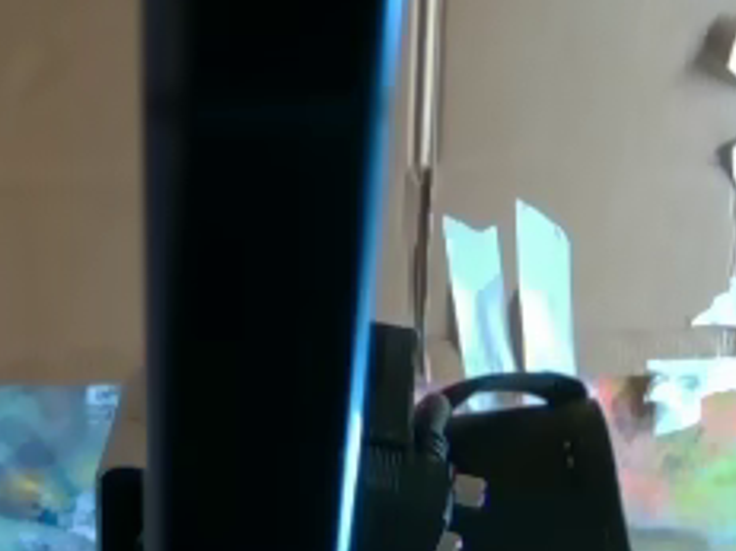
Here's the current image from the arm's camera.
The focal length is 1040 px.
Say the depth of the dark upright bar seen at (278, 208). Approx. 4.7 centimetres
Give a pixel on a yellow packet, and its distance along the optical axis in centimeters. This photo doesn't show any yellow packet.
